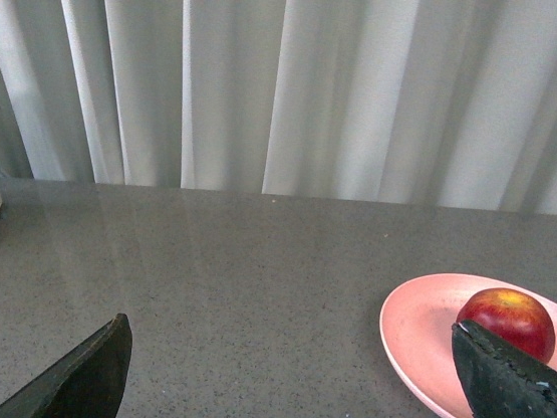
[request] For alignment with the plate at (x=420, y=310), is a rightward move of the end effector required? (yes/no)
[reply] Yes
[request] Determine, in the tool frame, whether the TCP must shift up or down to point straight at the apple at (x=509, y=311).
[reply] Down
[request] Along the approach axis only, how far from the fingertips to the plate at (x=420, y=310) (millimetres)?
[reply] 289 mm
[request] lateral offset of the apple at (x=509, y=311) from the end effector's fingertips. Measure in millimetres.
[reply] 229 mm right
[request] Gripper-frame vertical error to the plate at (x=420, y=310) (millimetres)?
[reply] 228 mm down
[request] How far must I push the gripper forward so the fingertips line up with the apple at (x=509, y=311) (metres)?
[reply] 0.208 m
